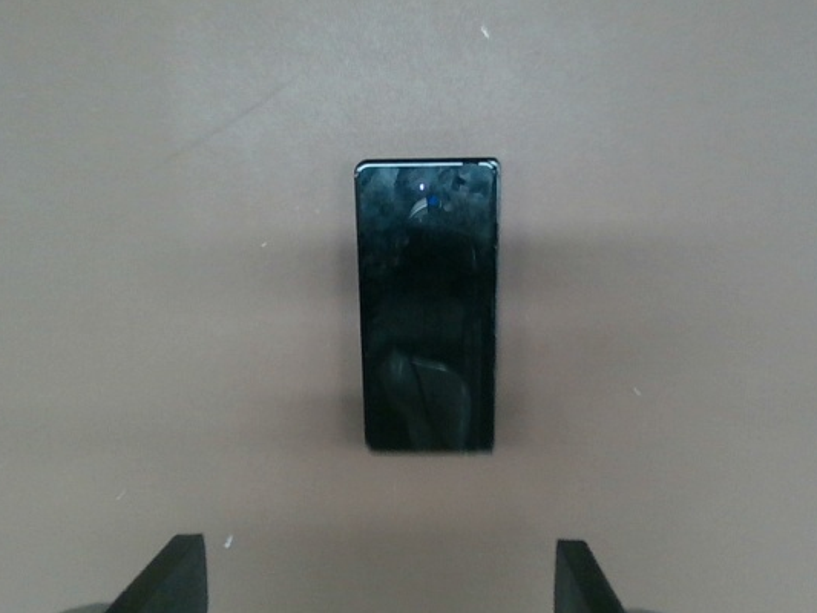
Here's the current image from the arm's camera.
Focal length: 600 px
Query: Shift needed to aim at the phone at x=426, y=212, excluding any forward motion? Answer in a sentence.
Result: The horizontal and vertical correction to target the phone at x=426, y=212 is 1.3 centimeters to the right and 10.5 centimeters up.
Query: How far ahead, along the approach direction, is the phone at x=426, y=212 from the gripper fingers? Answer in a sentence.
Result: Counting only the direction the gripper points, the phone at x=426, y=212 is ahead of the jaw tips by 14.2 centimeters.
